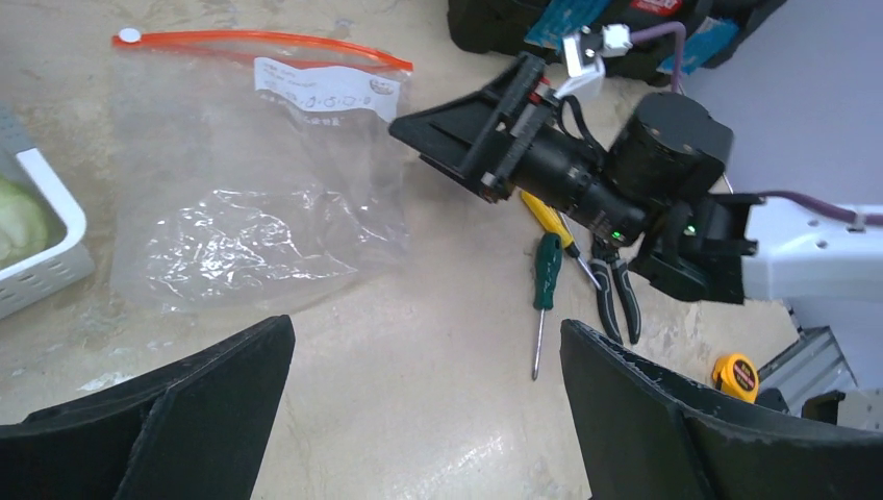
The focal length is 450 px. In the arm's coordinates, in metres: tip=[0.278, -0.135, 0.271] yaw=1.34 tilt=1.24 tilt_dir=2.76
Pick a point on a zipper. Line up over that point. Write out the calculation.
Zipper: pixel (179, 41)
Where the gripper would land: (312, 385)
Offset right in the image ≈ -0.154 m
Offset up in the image ≈ 0.296 m
Image right, in the arm's axes = (cos(yaw), sin(yaw)) = (cos(1.34), sin(1.34)) = (0.229, 0.973)
Image up, in the arm's axes = (-sin(yaw), cos(yaw)) = (-0.973, 0.229)
Move = offset right × image right + offset up × image up = -0.154 × (0.229, 0.973) + 0.296 × (-0.973, 0.229) = (-0.323, -0.082) m
New position = tip + move = (0.278, -0.135) + (-0.323, -0.082) = (-0.045, -0.217) m
Length of the move = √((-0.323)² + (-0.082)²) = 0.333 m
Lined up before the move (within 0.02 m)? 0.333 ≥ 0.02, so no
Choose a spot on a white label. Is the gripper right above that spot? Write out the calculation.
White label: pixel (335, 88)
Where the gripper would land: (312, 385)
Offset right in the image ≈ -0.015 m, ignoring height (the point only appears right of the landing spot because of the viewpoint)
Offset up in the image ≈ 0.256 m
Image right, in the arm's axes = (cos(yaw), sin(yaw)) = (cos(1.34), sin(1.34)) = (0.229, 0.973)
Image up, in the arm's axes = (-sin(yaw), cos(yaw)) = (-0.973, 0.229)
Move = offset right × image right + offset up × image up = -0.015 × (0.229, 0.973) + 0.256 × (-0.973, 0.229) = (-0.253, 0.044) m
New position = tip + move = (0.278, -0.135) + (-0.253, 0.044) = (0.025, -0.091) m
Length of the move = √((-0.253)² + 0.044²) = 0.257 m
Lined up (within 0.02 m)? 0.257 ≥ 0.02, so no
